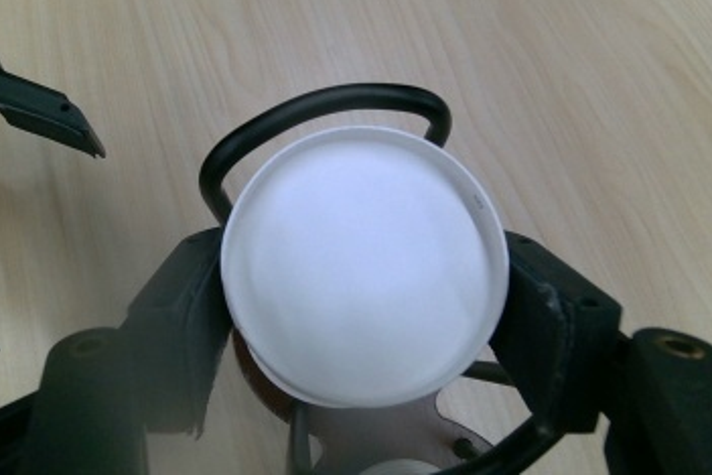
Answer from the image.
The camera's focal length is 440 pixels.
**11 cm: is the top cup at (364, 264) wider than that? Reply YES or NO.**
NO

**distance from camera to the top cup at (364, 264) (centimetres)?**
8.0 cm

